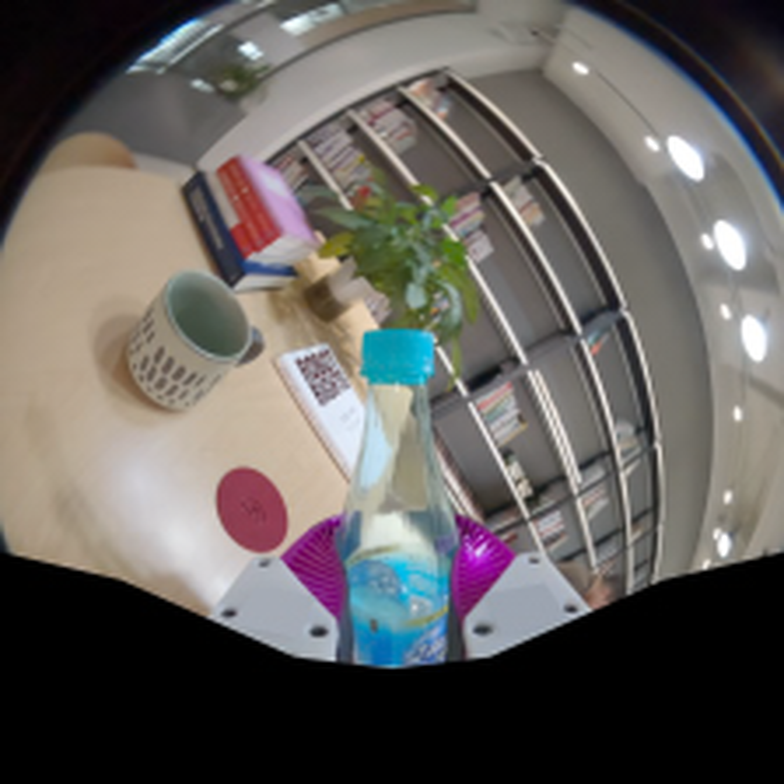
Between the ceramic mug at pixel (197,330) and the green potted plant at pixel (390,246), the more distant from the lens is the green potted plant.
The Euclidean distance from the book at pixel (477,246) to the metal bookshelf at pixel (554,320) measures 72.6 cm.
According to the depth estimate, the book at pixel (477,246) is 170.6 cm from the camera.
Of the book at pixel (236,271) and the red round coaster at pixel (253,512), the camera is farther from the book.
